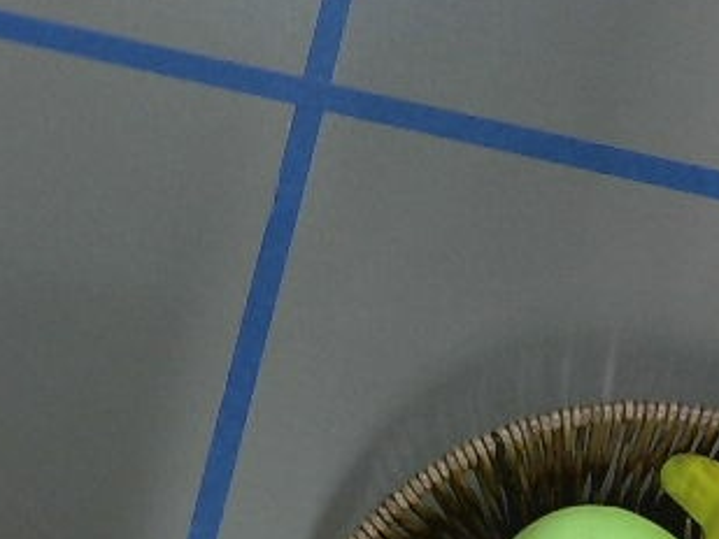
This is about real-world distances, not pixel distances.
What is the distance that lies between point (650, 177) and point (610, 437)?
0.333 feet

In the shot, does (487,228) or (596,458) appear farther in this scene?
(487,228)

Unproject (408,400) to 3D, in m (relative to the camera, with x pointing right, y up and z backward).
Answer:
(0.017, -0.045, -0.370)

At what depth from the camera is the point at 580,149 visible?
0.38 m

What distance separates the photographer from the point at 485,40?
38.7 cm

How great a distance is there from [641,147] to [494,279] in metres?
0.07

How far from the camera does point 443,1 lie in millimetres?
388

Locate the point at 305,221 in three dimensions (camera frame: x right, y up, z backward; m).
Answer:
(-0.019, 0.017, -0.375)

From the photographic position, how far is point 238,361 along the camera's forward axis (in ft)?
1.21

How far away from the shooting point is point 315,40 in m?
0.38

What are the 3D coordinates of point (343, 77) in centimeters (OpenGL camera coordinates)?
(-0.6, 6.7, -38.2)

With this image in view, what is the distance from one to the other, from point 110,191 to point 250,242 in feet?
0.17

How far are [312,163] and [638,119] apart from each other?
0.11 m

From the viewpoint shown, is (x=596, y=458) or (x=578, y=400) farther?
(x=578, y=400)

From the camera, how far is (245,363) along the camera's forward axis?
368 millimetres

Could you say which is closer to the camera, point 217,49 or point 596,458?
point 596,458

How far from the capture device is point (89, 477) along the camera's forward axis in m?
0.36

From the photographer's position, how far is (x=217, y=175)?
0.38 metres

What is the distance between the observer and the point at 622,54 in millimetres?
390

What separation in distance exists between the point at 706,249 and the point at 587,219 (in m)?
0.04

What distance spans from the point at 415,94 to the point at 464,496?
0.466 feet
